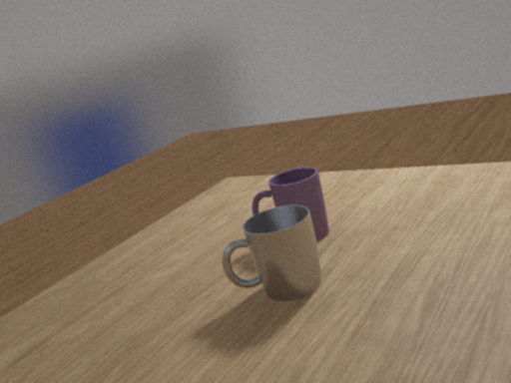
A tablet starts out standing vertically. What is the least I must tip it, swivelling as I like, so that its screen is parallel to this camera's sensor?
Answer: 17 degrees.
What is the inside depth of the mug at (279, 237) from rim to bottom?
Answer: 8.2 cm.
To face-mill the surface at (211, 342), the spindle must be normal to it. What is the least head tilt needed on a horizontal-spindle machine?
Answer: 90 degrees.
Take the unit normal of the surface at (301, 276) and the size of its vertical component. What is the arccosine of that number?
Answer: 84 degrees.
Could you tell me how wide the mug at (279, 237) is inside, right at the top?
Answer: 7.6 cm.
